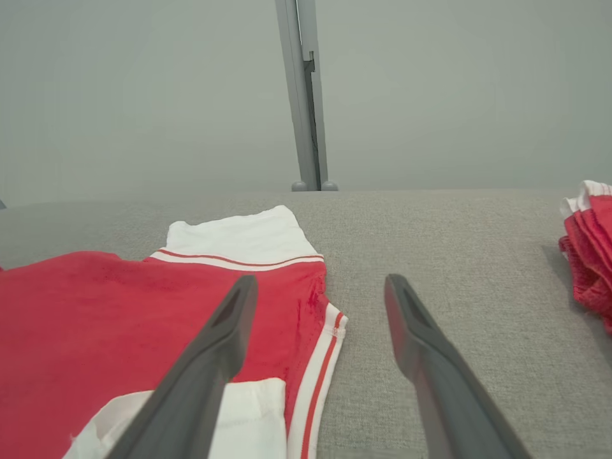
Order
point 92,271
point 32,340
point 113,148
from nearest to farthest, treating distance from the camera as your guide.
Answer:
point 32,340, point 92,271, point 113,148

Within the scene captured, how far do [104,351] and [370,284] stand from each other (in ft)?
0.63

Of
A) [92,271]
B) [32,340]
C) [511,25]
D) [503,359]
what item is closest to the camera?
[503,359]

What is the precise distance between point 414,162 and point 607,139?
358 millimetres

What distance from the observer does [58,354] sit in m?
0.20

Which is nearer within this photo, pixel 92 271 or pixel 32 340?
pixel 32 340

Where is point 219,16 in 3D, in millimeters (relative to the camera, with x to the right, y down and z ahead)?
(-163, -399, 623)

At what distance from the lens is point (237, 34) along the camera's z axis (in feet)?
2.08

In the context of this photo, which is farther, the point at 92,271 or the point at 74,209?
the point at 74,209

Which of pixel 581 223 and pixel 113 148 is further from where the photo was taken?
pixel 113 148

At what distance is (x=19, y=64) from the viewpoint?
0.74m

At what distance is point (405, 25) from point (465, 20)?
0.10 m

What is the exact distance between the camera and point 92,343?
209mm

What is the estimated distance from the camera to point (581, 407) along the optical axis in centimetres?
15.4

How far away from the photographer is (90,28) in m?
0.67

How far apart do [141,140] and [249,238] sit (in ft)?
2.05

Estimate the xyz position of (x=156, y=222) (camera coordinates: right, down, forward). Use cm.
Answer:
(-18.2, -0.8, 38.8)

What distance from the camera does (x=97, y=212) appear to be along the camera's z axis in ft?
1.48

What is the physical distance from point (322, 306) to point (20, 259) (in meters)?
0.36

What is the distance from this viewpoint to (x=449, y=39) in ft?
1.84

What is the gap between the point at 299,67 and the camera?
0.65 metres

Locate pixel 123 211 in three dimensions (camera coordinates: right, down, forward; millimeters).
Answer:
(-248, -23, 436)

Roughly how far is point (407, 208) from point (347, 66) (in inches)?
15.07
